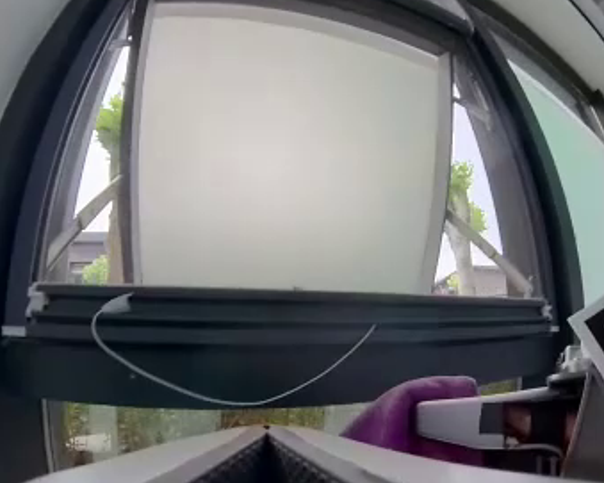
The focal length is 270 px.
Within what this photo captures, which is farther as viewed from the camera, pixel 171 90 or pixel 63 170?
pixel 171 90

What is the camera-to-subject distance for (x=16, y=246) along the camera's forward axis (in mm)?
193

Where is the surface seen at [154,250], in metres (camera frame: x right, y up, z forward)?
(-0.326, -0.011, 0.546)

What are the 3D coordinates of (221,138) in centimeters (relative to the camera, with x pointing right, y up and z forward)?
(-17.0, 23.2, 57.4)

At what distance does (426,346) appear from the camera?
0.301 meters

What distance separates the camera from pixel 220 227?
58.3 cm

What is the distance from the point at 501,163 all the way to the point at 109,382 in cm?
77.8

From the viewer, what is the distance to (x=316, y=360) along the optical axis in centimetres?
25.6

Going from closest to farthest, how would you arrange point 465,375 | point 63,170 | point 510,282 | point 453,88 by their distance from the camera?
point 63,170, point 465,375, point 510,282, point 453,88

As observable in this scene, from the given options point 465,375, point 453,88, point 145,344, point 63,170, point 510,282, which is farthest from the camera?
point 453,88

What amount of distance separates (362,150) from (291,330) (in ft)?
1.760

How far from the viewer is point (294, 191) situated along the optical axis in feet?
2.044

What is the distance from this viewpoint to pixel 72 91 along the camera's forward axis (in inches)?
10.66

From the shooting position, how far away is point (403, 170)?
69.3cm

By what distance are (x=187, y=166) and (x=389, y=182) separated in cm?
47.8

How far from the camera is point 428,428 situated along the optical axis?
0.156 meters

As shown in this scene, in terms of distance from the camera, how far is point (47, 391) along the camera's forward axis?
17.3 centimetres

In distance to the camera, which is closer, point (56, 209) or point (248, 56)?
point (56, 209)

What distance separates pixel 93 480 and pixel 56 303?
24.0cm

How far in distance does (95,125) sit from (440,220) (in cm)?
79.4

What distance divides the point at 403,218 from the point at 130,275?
674 mm

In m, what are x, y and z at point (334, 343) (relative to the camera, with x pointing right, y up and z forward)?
(0.034, -0.100, 0.255)

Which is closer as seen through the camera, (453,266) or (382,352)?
(382,352)
